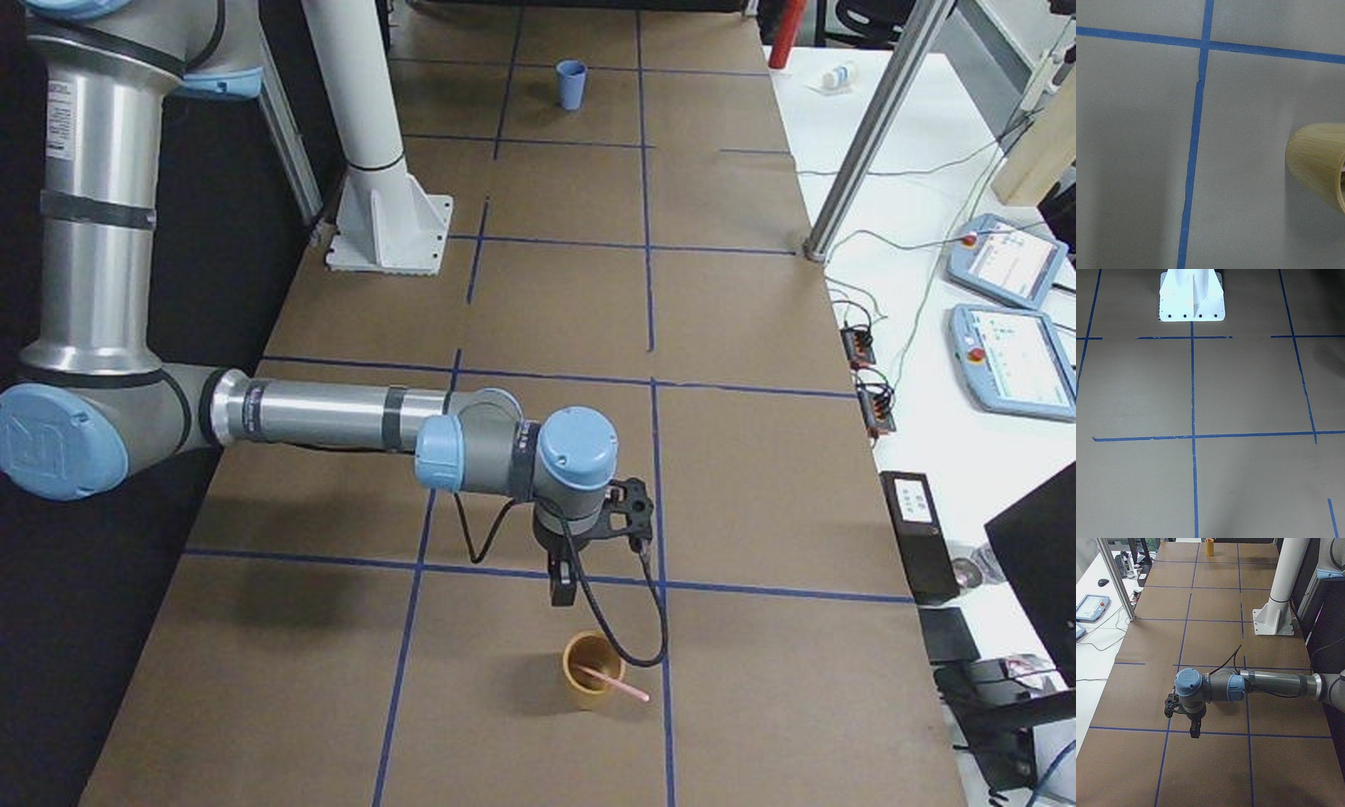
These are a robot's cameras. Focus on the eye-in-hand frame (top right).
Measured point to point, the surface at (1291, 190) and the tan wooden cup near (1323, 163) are 11 centimetres apart.
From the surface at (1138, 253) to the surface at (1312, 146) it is 25 centimetres.
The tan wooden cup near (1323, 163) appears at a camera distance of 22 centimetres.
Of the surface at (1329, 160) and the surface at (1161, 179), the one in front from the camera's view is the surface at (1329, 160).
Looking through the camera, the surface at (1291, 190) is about 32 centimetres away.
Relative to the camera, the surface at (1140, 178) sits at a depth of 32 centimetres.
